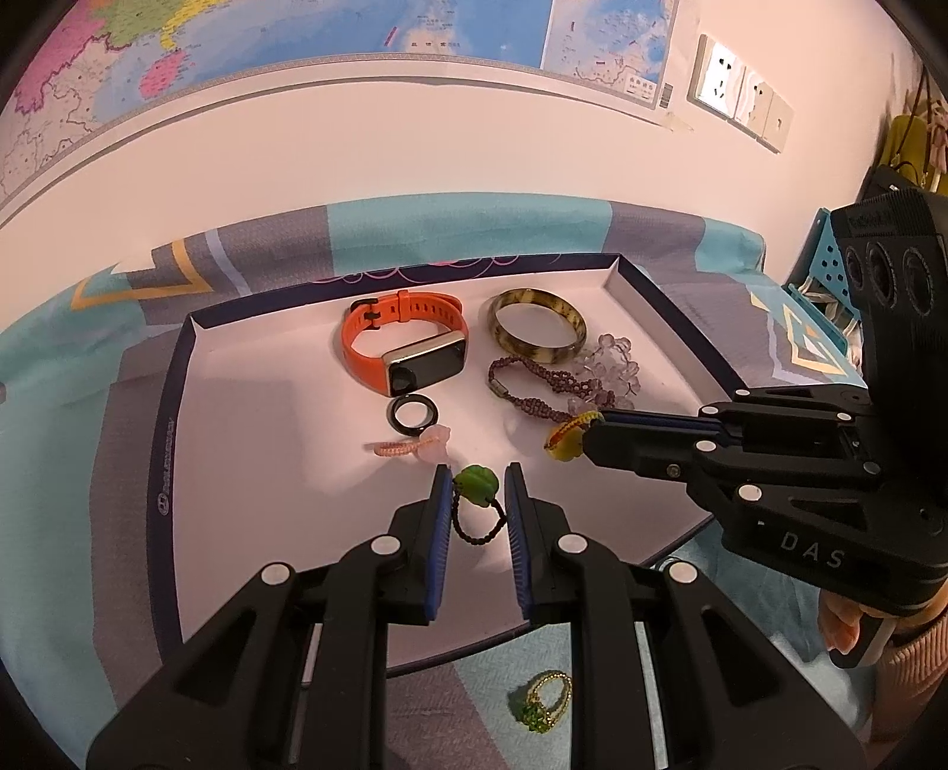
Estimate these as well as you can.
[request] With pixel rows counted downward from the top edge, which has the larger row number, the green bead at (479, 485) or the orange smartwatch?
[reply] The green bead.
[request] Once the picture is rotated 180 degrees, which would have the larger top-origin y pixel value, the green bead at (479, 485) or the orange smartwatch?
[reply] The orange smartwatch.
